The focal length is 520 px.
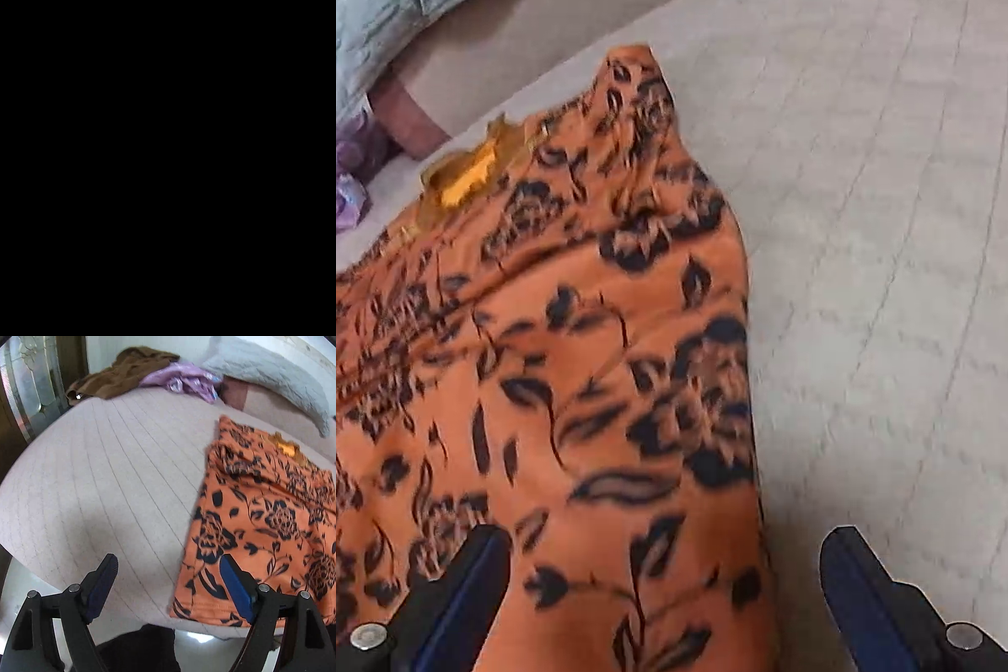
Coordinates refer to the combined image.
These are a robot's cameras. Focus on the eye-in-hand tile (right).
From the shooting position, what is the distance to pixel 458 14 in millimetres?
541

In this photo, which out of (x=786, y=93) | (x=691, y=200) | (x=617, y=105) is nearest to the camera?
(x=691, y=200)

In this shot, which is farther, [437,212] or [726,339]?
[437,212]

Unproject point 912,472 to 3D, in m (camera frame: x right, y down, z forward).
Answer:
(0.077, 0.042, 0.149)

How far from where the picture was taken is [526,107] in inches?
20.94

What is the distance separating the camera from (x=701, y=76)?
0.36 metres

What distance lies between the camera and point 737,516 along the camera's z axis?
156 mm

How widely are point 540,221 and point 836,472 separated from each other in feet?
0.73

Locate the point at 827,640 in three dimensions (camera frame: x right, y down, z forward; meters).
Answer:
(0.049, 0.092, 0.134)

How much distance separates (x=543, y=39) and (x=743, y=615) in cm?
67.3

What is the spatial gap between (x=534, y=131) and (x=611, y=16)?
0.27m

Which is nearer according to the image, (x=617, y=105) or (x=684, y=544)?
(x=684, y=544)

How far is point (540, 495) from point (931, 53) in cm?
32.1

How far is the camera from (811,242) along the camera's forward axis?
8.62 inches

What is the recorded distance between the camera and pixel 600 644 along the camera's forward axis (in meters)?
0.16

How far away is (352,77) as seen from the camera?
53.7 cm

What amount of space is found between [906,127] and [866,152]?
0.03m

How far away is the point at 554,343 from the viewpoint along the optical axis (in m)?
0.24

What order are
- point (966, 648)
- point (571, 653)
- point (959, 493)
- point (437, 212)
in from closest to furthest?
point (966, 648)
point (959, 493)
point (571, 653)
point (437, 212)

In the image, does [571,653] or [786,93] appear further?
[786,93]

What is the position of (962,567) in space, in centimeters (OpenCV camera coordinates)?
(8.8, 6.6, 12.6)

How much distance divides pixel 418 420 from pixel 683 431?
6.89 inches

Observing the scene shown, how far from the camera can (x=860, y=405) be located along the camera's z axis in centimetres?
17.0
